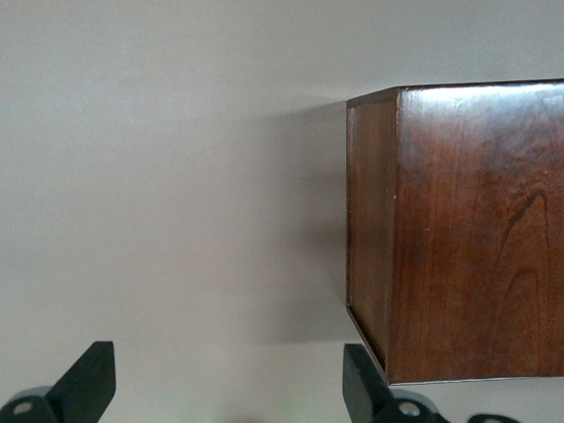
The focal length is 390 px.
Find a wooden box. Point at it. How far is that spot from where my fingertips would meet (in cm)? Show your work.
Where the fingertips would meet: pixel (228, 363), depth: about 16.4 cm
Wooden box: pixel (458, 274), depth: about 43.5 cm
Forward = object depth - fingertip depth = 43.5 - 16.4 = 27.1 cm
Right of the fingertips: about 24.1 cm
Down from the fingertips: about 0.4 cm
Distance = sqrt(forward^2 + right^2 + down^2) = sqrt(27.1^2 + 24.1^2 + 0.4^2) = 36.3 cm
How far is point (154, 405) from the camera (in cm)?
70.8
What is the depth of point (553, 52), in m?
0.58
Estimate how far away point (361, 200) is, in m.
0.55
